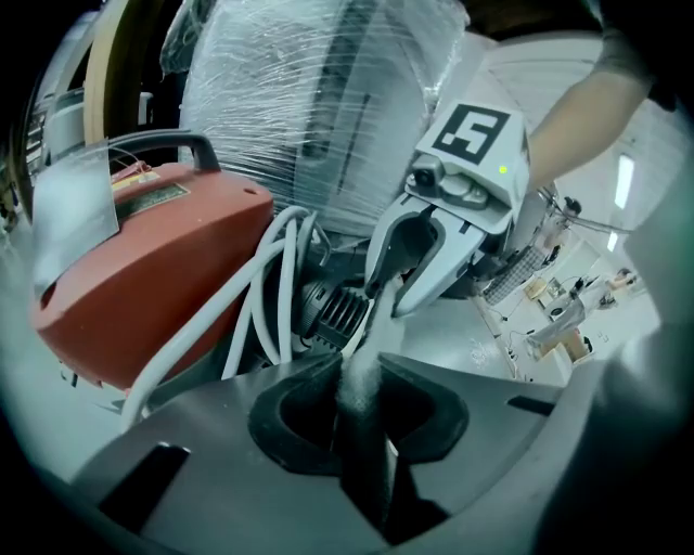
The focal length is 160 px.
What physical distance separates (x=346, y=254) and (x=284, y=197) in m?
0.257

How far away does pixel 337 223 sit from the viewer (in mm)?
446

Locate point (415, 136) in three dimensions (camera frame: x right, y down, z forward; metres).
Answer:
(0.170, -0.357, 0.327)

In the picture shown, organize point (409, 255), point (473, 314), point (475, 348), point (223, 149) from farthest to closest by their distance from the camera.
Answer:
point (473, 314) → point (475, 348) → point (223, 149) → point (409, 255)

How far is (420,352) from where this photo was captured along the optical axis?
553 millimetres

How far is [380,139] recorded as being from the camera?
31.4 cm

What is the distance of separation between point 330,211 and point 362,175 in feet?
0.412

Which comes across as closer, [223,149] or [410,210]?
[410,210]

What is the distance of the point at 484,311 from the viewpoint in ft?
3.122

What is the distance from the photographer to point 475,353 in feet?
2.101

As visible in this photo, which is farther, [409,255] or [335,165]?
[335,165]

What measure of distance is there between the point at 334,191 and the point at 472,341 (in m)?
0.916

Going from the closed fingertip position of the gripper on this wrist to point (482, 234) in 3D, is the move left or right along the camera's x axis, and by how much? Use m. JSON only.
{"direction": "right", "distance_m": 0.082}

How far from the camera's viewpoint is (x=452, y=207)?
10.7cm

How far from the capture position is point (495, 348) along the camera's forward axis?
0.730m

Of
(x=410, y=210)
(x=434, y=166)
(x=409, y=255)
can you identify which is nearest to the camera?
(x=434, y=166)

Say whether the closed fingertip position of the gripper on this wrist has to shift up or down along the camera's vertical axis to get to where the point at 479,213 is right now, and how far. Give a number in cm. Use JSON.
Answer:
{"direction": "up", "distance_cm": 9.7}

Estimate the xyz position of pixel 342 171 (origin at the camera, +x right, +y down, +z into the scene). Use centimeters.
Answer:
(-1.7, -24.5, 35.0)

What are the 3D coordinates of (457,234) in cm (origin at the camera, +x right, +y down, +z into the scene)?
(7.7, -2.9, 10.3)

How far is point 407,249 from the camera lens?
0.171 meters

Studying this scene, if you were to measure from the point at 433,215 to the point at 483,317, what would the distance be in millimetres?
1174

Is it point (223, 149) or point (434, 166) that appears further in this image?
point (223, 149)

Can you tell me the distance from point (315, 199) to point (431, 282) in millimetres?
363

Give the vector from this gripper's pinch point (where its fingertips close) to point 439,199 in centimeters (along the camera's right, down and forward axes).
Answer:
(6.5, -11.4, 0.5)

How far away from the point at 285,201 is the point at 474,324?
1086 mm

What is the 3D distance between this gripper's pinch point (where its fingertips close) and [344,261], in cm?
45.7

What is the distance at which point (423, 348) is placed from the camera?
1.871 feet
